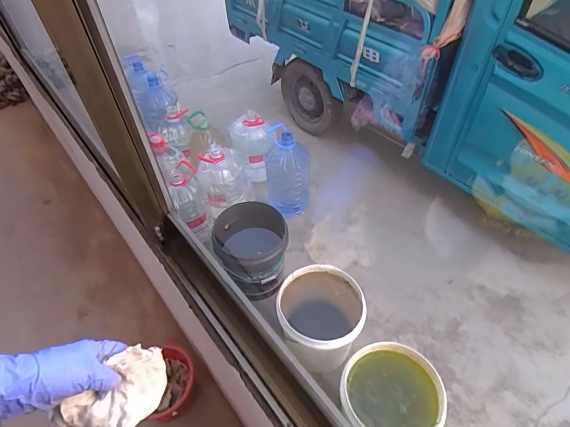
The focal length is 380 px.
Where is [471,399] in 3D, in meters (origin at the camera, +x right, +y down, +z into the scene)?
(0.703, 0.703, 1.418)

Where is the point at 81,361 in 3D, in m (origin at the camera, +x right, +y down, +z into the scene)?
(-0.218, 0.160, 0.403)

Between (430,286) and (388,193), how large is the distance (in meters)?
0.60

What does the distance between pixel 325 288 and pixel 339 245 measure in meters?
0.67

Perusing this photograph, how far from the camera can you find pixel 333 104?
2100 mm

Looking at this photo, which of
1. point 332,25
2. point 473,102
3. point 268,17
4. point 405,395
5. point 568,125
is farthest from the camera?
point 268,17

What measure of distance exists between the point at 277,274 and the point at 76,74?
49.36 inches

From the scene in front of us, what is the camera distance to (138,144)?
0.55 m

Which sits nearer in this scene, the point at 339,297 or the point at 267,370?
the point at 267,370

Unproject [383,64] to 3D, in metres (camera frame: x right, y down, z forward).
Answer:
(0.439, -0.666, 1.672)

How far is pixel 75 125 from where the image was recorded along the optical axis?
86.2 centimetres

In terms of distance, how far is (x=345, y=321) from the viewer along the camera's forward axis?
1.28m

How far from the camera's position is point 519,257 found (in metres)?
1.79

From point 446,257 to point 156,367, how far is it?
1.66 meters

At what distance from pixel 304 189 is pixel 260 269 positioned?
510mm

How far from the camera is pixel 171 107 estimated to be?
202.5cm

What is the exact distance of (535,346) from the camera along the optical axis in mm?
1536

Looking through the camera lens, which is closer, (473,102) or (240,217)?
(473,102)

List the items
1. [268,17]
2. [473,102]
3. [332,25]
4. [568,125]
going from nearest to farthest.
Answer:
1. [568,125]
2. [473,102]
3. [332,25]
4. [268,17]

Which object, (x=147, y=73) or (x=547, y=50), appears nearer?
(x=547, y=50)

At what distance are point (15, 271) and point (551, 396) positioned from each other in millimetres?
2280

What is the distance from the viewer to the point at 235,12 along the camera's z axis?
2314 mm

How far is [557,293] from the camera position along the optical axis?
1657 millimetres
